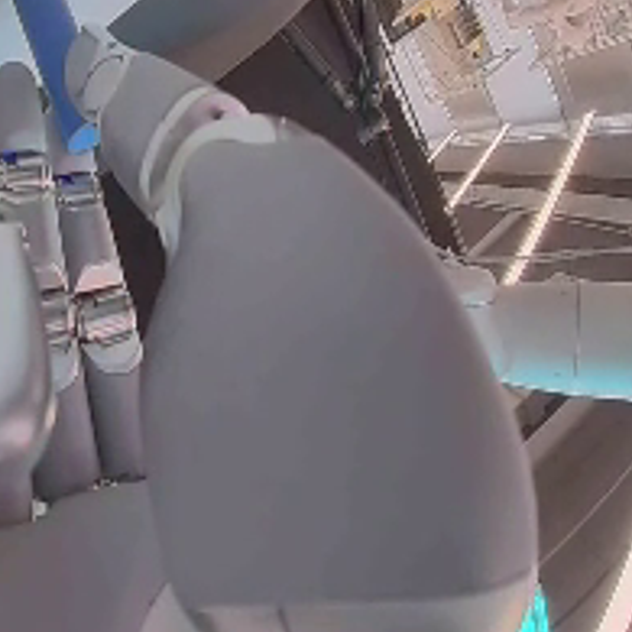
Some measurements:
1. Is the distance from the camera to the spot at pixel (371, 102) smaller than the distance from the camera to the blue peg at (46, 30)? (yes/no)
no
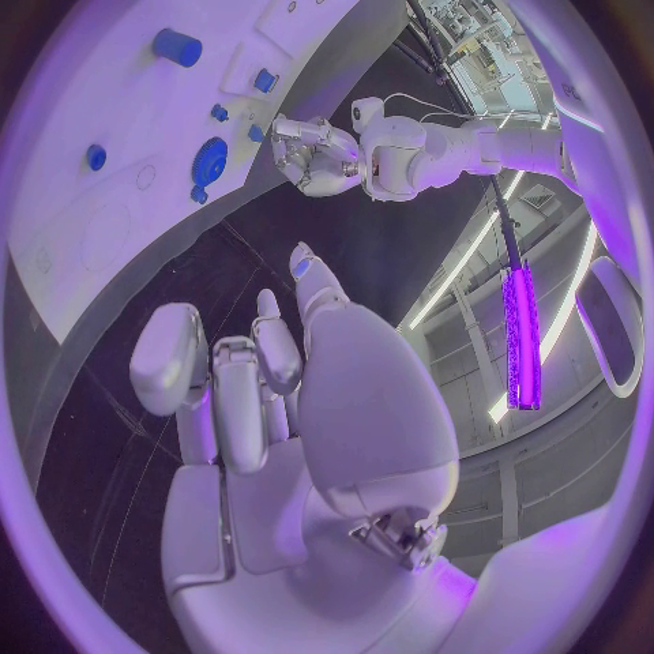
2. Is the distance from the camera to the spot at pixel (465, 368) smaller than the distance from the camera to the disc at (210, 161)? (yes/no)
no
